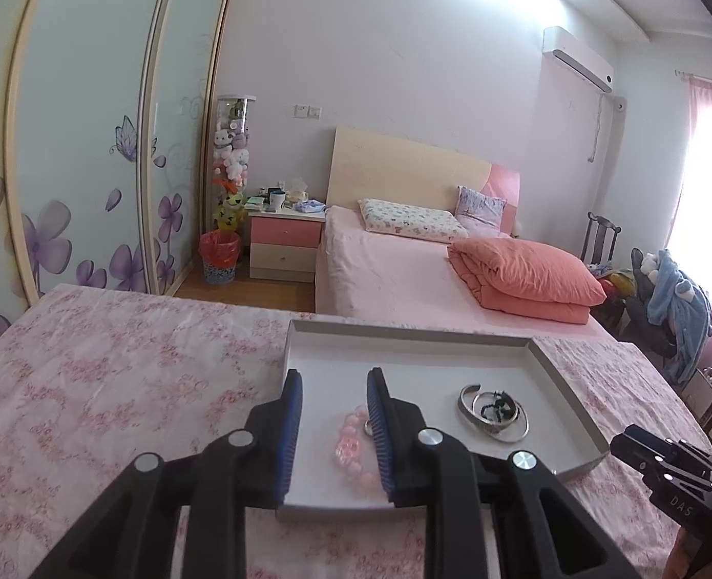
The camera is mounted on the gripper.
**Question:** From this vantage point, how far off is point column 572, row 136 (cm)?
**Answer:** Its depth is about 210 cm.

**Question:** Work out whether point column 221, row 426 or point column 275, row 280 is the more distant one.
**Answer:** Point column 275, row 280 is deeper.

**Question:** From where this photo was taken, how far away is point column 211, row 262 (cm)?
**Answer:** Looks like 176 cm.

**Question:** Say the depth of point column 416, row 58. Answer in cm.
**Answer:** About 176 cm from the camera.

